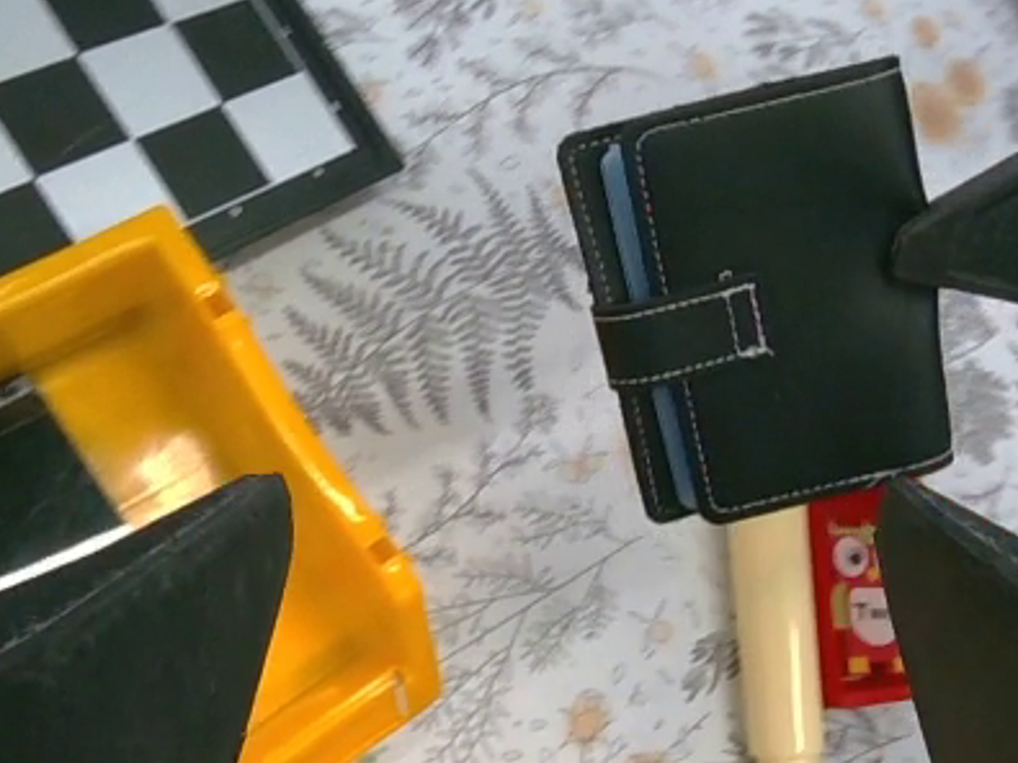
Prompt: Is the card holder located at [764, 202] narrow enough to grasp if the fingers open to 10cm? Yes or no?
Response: Yes

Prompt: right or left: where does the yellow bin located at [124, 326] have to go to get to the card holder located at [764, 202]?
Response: Right

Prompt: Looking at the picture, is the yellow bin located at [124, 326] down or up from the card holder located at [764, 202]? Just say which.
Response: Down

